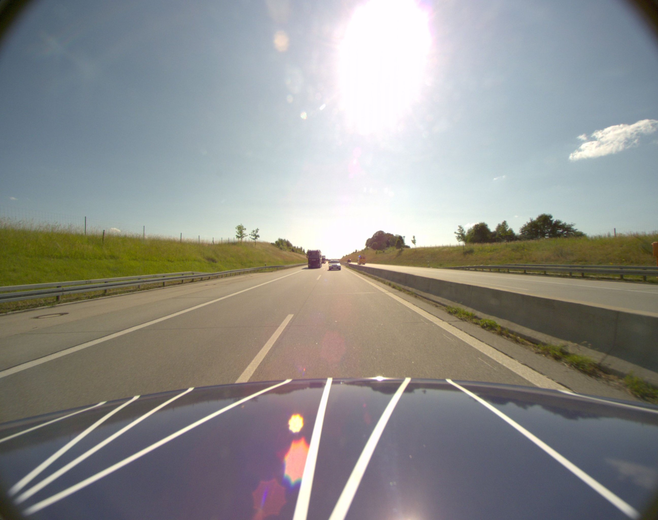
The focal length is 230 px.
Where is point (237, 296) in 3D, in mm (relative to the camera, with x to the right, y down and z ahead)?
(-4516, 1669, 11223)

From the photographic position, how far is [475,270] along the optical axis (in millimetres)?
28172

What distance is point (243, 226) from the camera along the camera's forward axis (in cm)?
4733

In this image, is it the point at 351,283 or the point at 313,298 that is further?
the point at 351,283

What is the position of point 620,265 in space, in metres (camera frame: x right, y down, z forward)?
(21.04, 0.22, 16.76)

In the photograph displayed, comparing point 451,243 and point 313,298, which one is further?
point 451,243

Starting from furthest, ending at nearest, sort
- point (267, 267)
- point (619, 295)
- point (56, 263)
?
1. point (267, 267)
2. point (56, 263)
3. point (619, 295)

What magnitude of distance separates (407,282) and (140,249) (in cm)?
2071

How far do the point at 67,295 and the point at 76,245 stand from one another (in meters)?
7.21

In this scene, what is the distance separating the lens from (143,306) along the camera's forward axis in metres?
9.54

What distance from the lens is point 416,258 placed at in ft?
195

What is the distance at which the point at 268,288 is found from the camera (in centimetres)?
1434

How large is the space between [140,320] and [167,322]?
1108 mm

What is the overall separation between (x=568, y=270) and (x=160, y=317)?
2483 cm

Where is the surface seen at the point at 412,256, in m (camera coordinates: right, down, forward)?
(22.85, -1.58, 64.60)

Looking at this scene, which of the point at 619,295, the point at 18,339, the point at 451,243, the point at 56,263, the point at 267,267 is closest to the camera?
the point at 18,339

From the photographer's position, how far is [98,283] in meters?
11.2

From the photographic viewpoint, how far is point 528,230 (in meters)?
70.7

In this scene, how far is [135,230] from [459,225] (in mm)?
48810

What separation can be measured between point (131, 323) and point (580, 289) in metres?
18.7

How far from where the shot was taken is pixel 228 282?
19843mm

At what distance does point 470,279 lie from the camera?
1791cm

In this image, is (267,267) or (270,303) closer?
(270,303)
